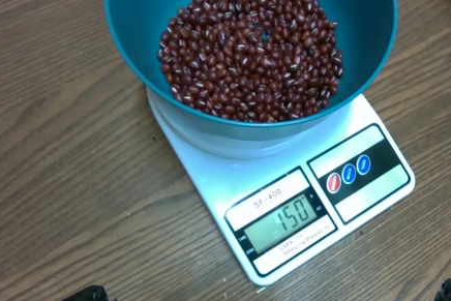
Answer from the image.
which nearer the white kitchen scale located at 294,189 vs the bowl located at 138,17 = the bowl
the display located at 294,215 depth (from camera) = 24.8cm
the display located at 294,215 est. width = 2.0cm
